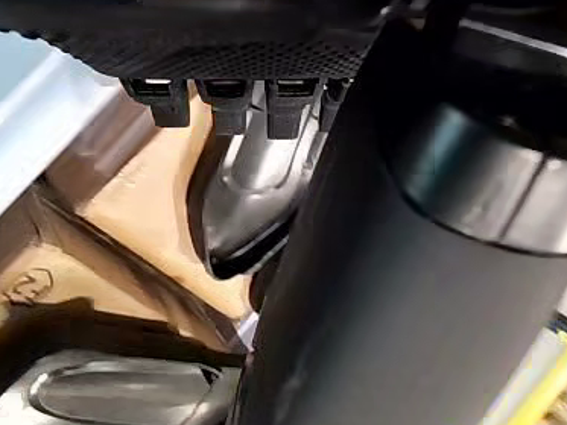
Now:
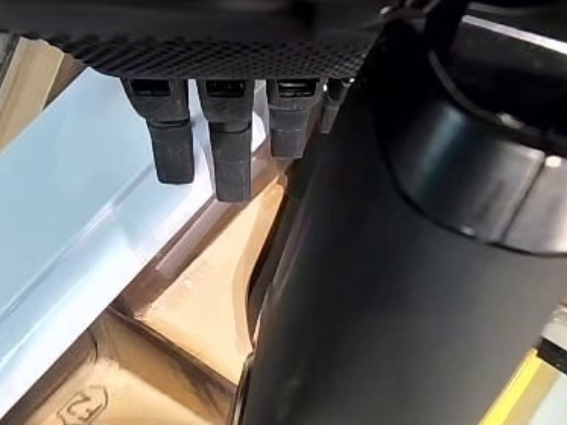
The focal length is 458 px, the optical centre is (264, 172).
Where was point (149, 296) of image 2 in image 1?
[89, 193]
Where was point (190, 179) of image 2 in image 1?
hidden
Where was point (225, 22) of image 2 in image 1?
on the gripper
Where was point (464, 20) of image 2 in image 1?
on the gripper
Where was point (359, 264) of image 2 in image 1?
on the gripper
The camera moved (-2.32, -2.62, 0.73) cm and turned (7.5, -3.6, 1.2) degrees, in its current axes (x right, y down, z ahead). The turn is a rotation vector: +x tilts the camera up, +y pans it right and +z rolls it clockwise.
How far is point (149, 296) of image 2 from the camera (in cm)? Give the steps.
Match in image 1: (89, 193)
Lens distortion: small
Corrected for the turn = (89, 193) rotated by (-7.5, 3.6, -1.2) degrees = (120, 256)
Parallax in y = 256 - 296 = -40 px
Pixels from centre = 256 - 172 = 84 px
Depth = (focal length * move down - pixels from centre * move ahead) / parallax = (458 * (-2.62) - 84 * 0.73) / (-40) = (-1199.96 - 61.32) / (-40) = -1261.28 / (-40) = 31.5 cm
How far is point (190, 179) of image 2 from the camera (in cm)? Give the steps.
Match in image 1: hidden, so can't triangulate
Depth by eye: about 20.2 cm
